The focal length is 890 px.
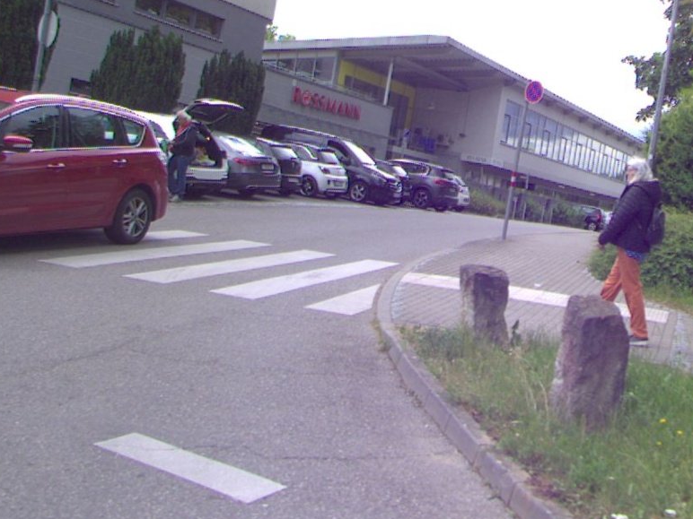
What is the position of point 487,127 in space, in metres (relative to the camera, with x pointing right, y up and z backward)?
(8.26, 7.39, -50.84)

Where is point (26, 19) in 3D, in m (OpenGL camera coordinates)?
(-6.75, 5.04, -20.35)

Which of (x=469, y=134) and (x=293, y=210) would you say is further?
(x=469, y=134)

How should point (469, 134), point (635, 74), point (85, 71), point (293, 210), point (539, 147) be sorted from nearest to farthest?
point (293, 210) < point (85, 71) < point (635, 74) < point (469, 134) < point (539, 147)

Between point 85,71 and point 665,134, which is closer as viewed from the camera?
point 665,134

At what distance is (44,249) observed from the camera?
10.5m

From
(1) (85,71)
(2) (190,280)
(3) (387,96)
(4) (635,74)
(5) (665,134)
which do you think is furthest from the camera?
(3) (387,96)

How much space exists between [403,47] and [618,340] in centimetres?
4071

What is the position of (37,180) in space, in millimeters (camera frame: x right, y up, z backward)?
(-3122, 814, -9877)

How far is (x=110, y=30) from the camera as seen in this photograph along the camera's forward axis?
2956cm

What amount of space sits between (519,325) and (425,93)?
151ft

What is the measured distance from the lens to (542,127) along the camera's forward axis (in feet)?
188

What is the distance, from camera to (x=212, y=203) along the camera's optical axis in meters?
19.5

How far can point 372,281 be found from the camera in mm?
10671

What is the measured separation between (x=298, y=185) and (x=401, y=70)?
28.0 metres

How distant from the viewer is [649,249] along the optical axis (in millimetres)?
7822

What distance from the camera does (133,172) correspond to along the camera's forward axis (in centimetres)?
1134

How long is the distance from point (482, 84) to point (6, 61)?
3481cm

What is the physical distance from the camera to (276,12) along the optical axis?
3583 centimetres

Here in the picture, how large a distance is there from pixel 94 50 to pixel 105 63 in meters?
4.56

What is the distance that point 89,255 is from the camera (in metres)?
10.4

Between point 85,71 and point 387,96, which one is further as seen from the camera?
point 387,96

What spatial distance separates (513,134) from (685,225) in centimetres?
4180
